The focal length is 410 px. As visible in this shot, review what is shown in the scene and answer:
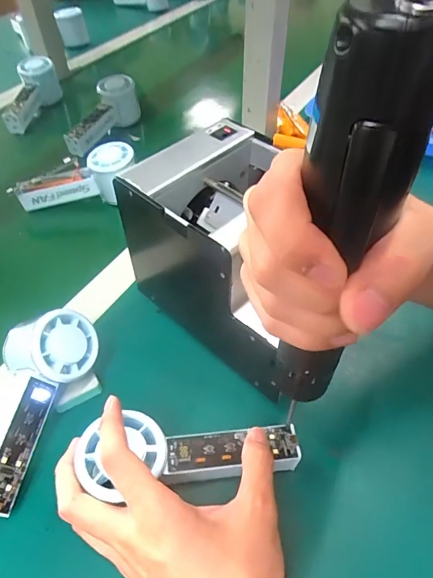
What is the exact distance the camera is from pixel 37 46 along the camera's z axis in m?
0.739

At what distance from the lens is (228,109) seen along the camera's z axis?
1440mm

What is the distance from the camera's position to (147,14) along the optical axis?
3.575 feet

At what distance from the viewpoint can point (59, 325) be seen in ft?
1.085

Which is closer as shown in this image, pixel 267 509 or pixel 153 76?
pixel 267 509

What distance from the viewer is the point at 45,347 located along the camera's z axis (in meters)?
0.319

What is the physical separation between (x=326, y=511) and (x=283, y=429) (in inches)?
2.90

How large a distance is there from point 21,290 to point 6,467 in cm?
32.7

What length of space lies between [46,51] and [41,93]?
0.090m

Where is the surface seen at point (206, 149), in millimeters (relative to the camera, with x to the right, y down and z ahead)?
(-8, -116, 343)

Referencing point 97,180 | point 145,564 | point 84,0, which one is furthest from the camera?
point 84,0

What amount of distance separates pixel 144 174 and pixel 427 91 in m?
0.231

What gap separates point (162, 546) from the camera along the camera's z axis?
0.738 ft

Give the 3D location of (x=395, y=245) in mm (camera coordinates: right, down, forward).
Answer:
(65, -16, 150)

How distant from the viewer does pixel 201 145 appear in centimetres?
34.4

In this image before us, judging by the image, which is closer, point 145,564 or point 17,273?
point 145,564

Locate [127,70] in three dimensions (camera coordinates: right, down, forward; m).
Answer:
(-0.283, -0.696, 1.319)

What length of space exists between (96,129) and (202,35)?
78.2 cm

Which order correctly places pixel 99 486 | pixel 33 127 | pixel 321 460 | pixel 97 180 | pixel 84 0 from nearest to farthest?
pixel 99 486
pixel 321 460
pixel 97 180
pixel 33 127
pixel 84 0

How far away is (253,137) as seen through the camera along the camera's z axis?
35.8 centimetres

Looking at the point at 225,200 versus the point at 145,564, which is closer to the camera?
the point at 145,564

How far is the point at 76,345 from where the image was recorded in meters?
0.335

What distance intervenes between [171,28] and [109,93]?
0.620 metres
